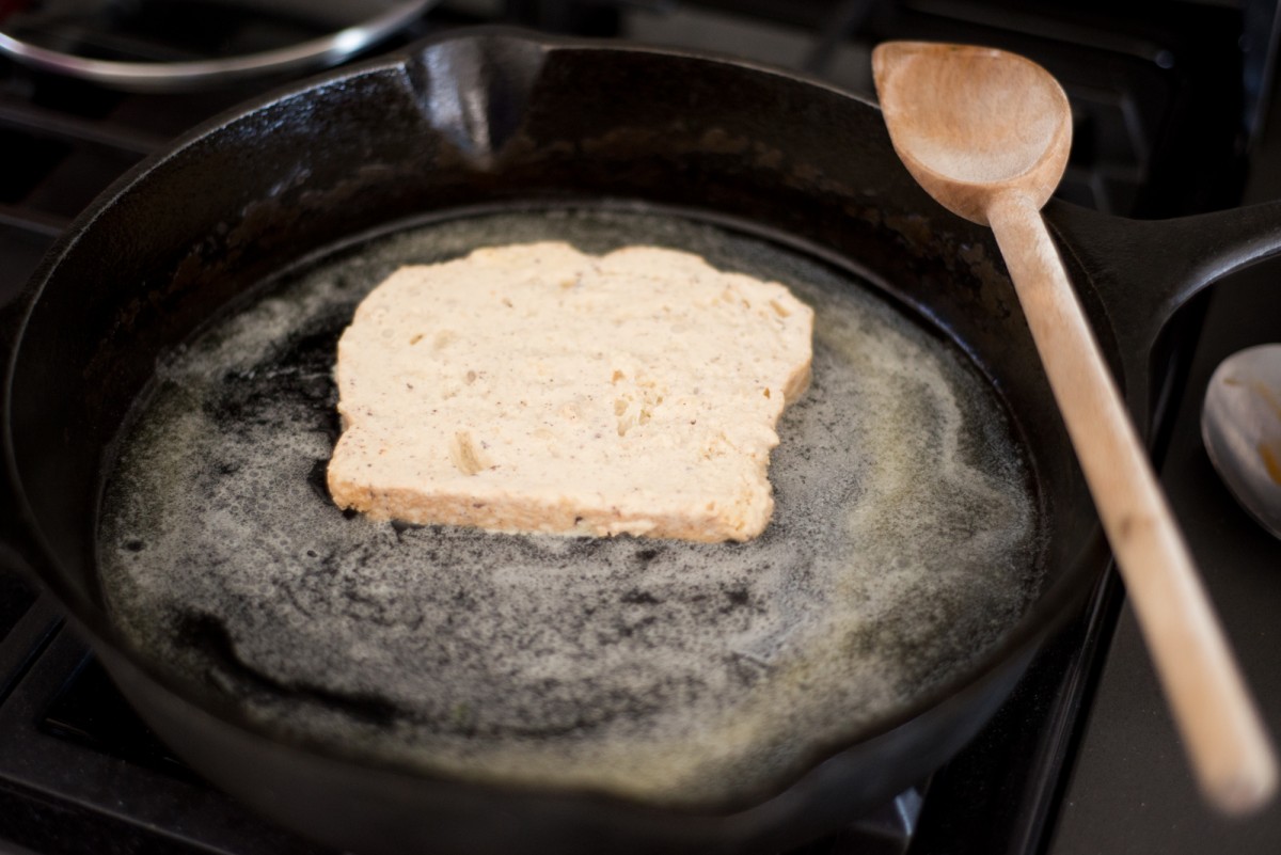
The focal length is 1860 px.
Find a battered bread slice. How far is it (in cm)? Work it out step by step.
Location: (570, 393)
Endpoints: (339, 400), (805, 385)
Size in pixels = sqrt((805 - 339)**2 + (400 - 385)**2) = 466 px
Real size ~ 11.8 cm
Depth = focal length * real size / size in pixels = 1860 * 11.8 / 466 = 47.1 cm
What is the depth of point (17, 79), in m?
0.59
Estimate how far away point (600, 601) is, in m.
0.43
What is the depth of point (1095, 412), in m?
0.39
